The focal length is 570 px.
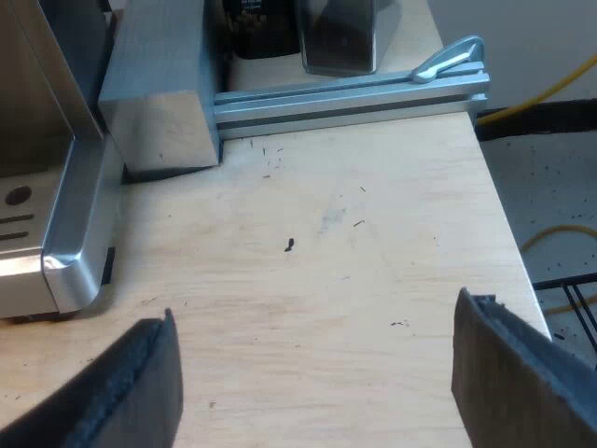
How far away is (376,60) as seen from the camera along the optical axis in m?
0.542

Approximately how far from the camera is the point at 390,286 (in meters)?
0.401

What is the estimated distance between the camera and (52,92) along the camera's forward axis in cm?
42.0

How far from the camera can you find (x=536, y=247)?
4.497 feet

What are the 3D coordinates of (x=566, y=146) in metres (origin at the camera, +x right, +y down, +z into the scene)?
(0.713, -0.241, 1.578)

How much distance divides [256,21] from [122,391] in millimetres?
529

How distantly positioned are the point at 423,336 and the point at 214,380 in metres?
0.138

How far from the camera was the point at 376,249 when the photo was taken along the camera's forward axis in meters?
0.425

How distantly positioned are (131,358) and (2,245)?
35.3 centimetres

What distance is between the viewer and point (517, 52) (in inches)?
52.48

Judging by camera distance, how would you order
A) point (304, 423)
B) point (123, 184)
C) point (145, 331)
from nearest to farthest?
1. point (145, 331)
2. point (304, 423)
3. point (123, 184)

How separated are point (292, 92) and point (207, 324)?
22.8 centimetres

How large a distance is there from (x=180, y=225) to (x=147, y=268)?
46 millimetres

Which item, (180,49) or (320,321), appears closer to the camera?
(320,321)

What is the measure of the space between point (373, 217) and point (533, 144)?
1.313 metres

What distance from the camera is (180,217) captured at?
0.472 metres

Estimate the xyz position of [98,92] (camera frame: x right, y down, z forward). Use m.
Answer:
(-0.167, -0.113, 0.460)

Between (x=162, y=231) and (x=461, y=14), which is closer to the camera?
(x=162, y=231)

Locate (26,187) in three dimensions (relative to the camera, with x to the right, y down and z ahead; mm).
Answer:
(-210, -35, 431)

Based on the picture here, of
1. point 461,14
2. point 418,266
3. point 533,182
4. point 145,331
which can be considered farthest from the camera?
point 533,182

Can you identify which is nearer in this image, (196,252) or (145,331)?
(145,331)

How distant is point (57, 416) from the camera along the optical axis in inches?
2.93

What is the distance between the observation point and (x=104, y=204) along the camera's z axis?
43.3cm
